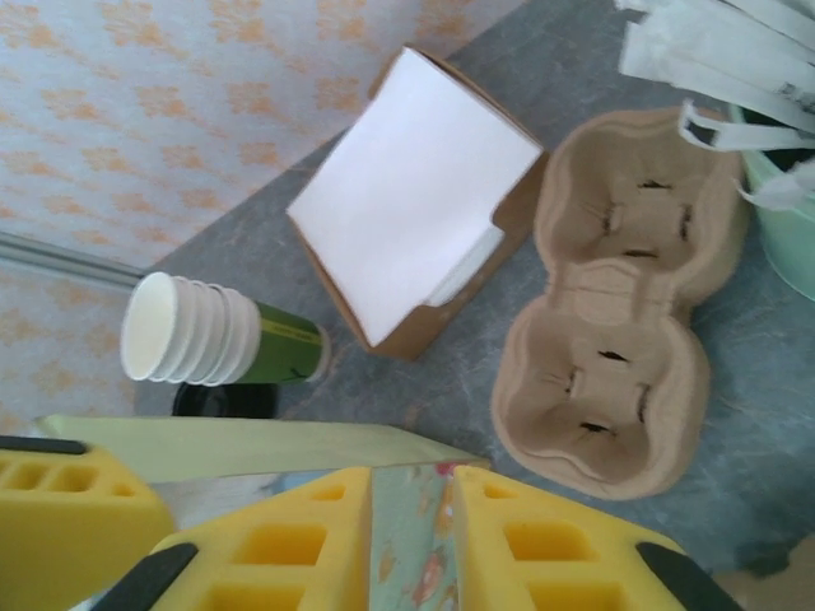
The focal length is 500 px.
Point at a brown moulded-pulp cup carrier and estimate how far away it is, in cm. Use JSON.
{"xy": [601, 388], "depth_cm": 30.0}
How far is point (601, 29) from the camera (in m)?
0.395
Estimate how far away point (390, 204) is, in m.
0.434
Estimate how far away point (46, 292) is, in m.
0.791
